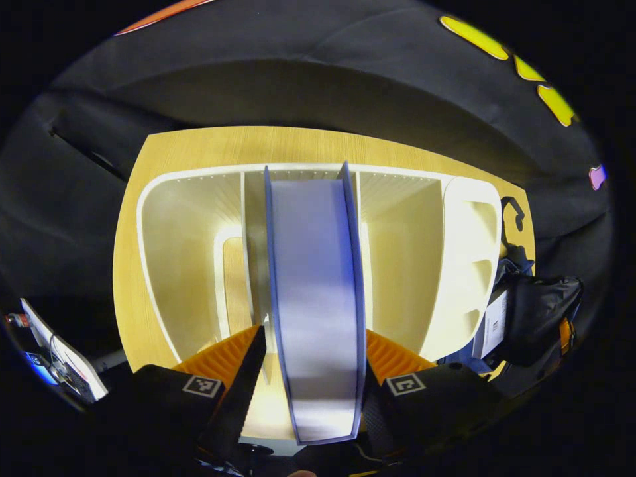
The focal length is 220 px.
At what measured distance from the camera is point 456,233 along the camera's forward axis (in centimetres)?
15.0

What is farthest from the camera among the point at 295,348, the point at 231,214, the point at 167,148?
the point at 167,148

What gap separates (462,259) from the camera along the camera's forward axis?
153mm

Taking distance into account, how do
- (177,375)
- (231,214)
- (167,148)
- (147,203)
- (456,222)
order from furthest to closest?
(167,148) > (231,214) > (456,222) > (147,203) > (177,375)

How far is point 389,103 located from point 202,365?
1.243 feet

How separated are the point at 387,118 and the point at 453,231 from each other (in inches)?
9.90

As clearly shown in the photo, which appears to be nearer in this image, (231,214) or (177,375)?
(177,375)

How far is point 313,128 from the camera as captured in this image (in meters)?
0.334

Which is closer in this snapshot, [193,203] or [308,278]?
[308,278]

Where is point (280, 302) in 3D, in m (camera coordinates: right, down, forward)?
(-0.017, 0.034, 0.094)

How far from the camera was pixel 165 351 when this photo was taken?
9.57 inches

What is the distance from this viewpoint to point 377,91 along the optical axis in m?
0.214

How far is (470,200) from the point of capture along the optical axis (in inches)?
5.64

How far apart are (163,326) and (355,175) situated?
19.8 centimetres

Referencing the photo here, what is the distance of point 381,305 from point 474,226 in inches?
6.76

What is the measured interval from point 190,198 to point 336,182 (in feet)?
0.428

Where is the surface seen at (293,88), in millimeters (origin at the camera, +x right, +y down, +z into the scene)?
(-31, -240, 221)

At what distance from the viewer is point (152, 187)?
0.376 ft

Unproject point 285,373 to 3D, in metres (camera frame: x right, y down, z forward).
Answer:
(-0.016, 0.079, 0.087)

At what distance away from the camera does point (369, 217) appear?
0.268 meters

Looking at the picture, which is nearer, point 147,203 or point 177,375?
point 177,375

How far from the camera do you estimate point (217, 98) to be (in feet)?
0.740

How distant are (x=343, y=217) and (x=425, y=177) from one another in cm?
9.0
